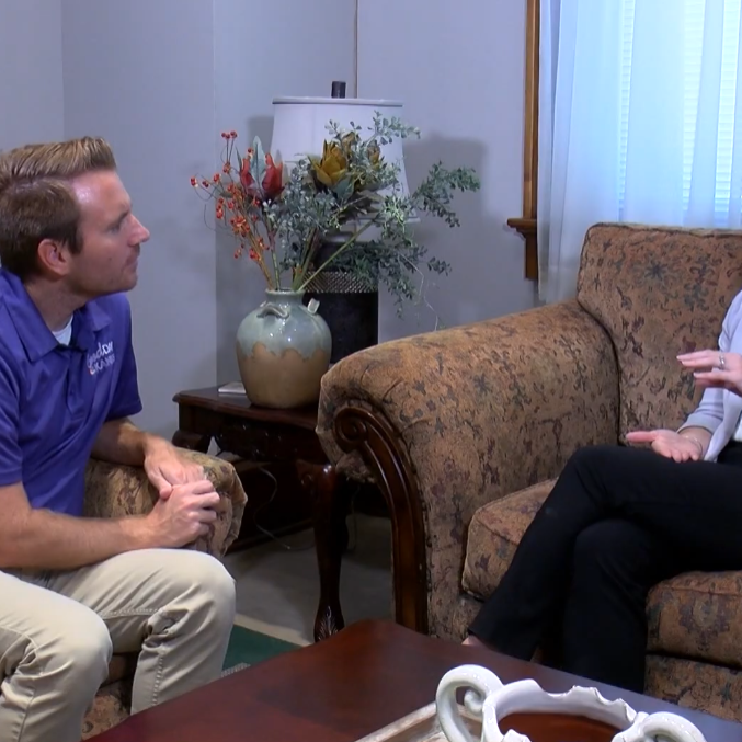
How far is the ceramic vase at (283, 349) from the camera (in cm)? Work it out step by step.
Opposite edges: (285, 290), (285, 408)
Actual span ≈ 25.9 cm
Span in pixels = 408 - 290 = 118 px
Focal length ≈ 1230 px
Depth = focal length · actual span / span in pixels = 1230 · 25.9 / 118 = 270.0 cm
